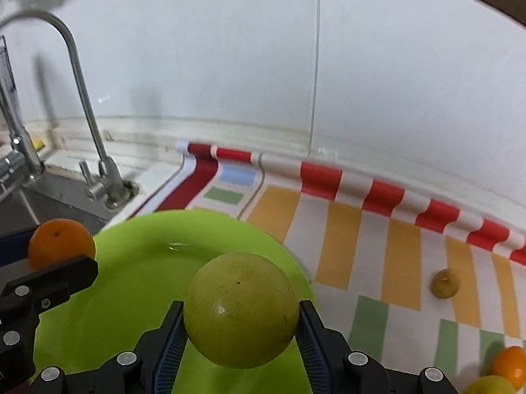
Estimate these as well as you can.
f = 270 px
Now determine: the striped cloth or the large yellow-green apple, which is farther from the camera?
The striped cloth is the more distant one.
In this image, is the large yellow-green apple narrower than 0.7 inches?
nope
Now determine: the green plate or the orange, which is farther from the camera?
The green plate sits farther back.
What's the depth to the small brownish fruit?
The depth is 6.9 inches.
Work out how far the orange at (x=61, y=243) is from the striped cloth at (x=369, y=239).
About 9.8 inches apart.
